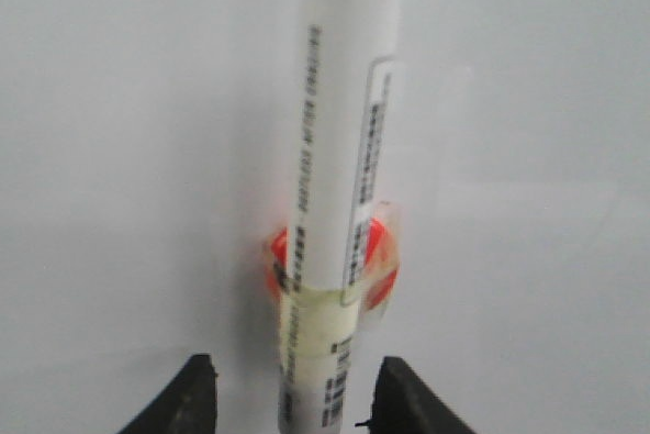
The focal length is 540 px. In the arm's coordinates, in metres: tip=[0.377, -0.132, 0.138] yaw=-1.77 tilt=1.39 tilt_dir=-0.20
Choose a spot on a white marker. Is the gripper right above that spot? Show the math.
White marker: at (348, 33)
Going straight down, the gripper lands at: (297, 393)
Gap right in the picture: about 0.003 m
Gap up in the picture: about 0.005 m
Picture right, in the arm's axes = (cos(yaw), sin(yaw)) = (cos(-1.77), sin(-1.77)) = (-0.198, -0.980)
Picture up, in the arm's axes = (-sin(yaw), cos(yaw)) = (0.980, -0.198)
Move = gap right * picture right + gap up * picture up = 0.003 * (-0.198, -0.980) + 0.005 * (0.980, -0.198) = (0.004, -0.004) m
New position = tip + move = (0.377, -0.132) + (0.004, -0.004) = (0.381, -0.136) m
Distance to move = sqrt(0.004^2 + (-0.004)^2) = 0.006 m
Lined up (within 0.02 m)? 0.006 < 0.02, so yes
